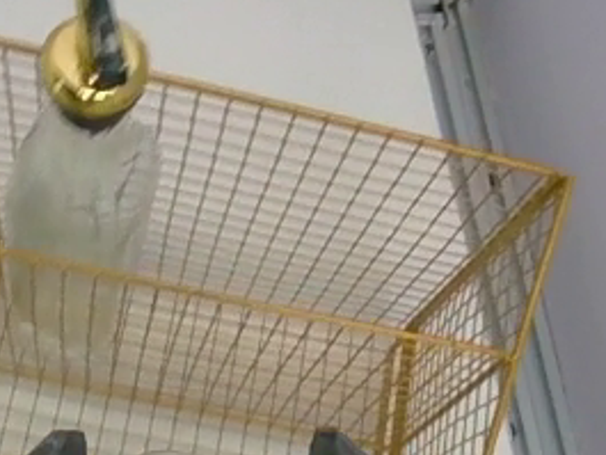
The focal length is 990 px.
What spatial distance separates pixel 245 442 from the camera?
1.903ft

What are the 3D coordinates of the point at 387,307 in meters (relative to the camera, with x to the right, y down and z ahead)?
(0.052, 0.052, 0.637)

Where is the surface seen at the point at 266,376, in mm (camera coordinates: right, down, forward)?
(-23, 92, 601)

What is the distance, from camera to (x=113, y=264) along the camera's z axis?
401 mm

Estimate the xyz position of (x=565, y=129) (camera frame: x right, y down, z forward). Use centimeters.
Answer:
(17.2, -6.3, 68.3)

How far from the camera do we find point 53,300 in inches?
17.21

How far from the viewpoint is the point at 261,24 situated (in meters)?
0.715

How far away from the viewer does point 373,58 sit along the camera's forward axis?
72.3 cm

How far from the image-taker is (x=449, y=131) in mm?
744

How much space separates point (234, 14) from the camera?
2.340 ft

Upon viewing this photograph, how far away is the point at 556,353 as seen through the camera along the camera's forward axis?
700mm

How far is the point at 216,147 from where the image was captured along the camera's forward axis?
68.1cm
